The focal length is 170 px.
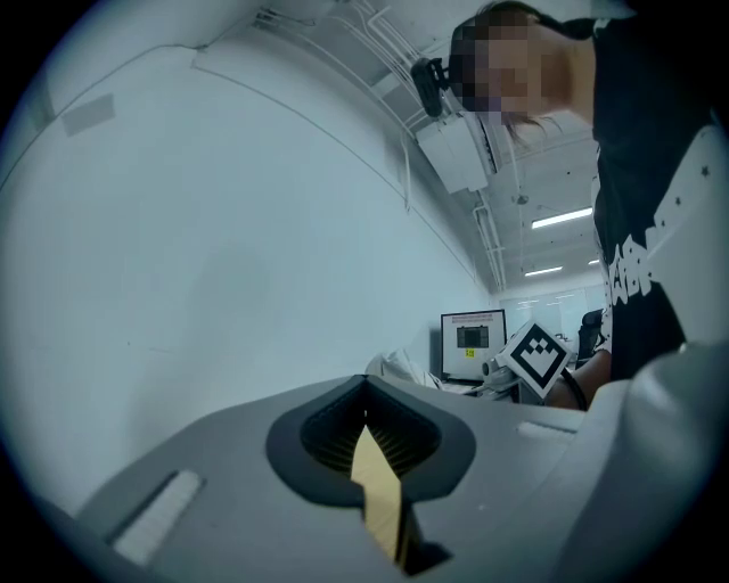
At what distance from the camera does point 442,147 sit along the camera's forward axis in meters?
1.336

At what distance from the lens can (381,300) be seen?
0.869 meters

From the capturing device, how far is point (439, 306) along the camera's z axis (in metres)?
1.441

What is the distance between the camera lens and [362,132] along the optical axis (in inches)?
40.02

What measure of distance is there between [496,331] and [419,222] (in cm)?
105.6

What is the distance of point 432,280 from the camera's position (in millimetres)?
1406

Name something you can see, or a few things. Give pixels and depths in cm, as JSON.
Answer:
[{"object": "monitor", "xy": [473, 343], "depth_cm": 96.2}]

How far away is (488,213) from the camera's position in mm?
2113

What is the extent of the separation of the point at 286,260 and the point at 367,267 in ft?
1.308

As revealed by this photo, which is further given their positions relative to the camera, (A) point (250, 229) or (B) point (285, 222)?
(B) point (285, 222)

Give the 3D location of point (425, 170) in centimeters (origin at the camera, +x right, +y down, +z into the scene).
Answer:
(79.6, -161.9, 194.3)

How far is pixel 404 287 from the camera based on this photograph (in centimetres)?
105.7

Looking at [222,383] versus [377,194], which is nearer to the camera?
[222,383]

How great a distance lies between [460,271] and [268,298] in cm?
247.6

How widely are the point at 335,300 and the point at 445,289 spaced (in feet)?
4.478

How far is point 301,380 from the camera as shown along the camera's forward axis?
50.6 centimetres

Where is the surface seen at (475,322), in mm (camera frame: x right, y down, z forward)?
(703, 202, 981)

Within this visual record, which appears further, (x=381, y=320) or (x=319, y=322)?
(x=381, y=320)
